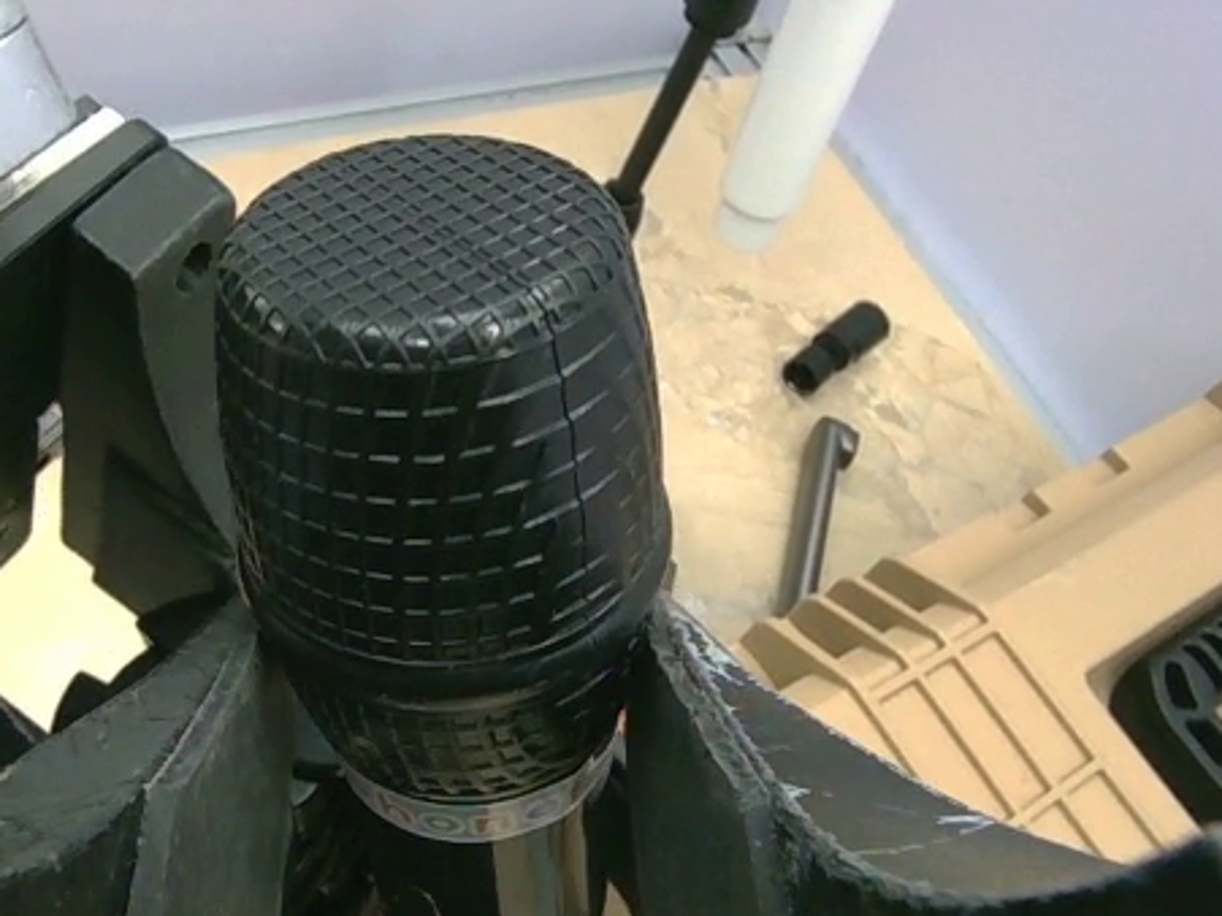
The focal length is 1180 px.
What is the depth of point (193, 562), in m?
0.179
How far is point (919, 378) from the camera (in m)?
0.706
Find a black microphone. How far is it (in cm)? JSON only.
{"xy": [440, 402], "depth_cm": 9.3}
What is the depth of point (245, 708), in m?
0.107
